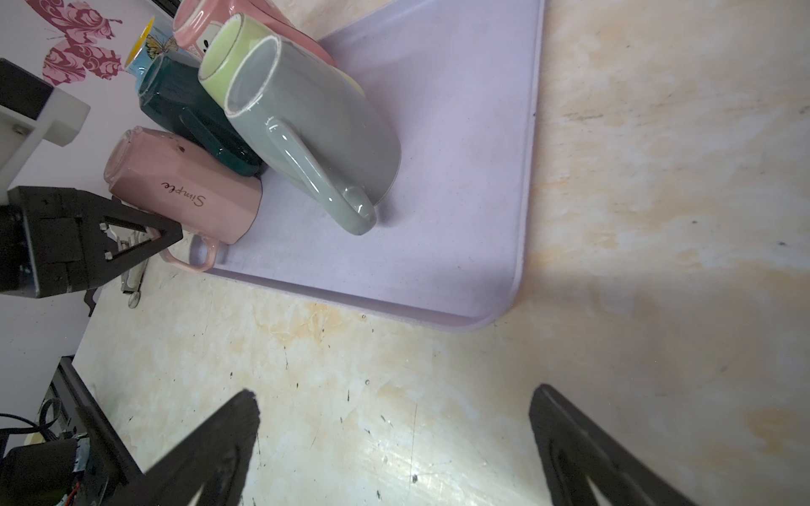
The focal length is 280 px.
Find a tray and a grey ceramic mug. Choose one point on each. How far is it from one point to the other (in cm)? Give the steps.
Tray: pixel (443, 60), depth ~ 23.3 cm
Grey ceramic mug: pixel (305, 120), depth ~ 16.2 cm
Gap across the image ~ 11.8 cm
Depth gap = 23.3 - 16.2 = 7.1 cm
Straight-line distance = sqrt(gap across the image**2 + depth gap**2) = sqrt(11.8**2 + 7.1**2) = 13.8 cm
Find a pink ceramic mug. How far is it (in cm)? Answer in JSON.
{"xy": [201, 23], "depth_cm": 23.4}
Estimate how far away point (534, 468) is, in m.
0.130
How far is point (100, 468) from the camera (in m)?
0.322
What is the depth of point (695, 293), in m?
0.120
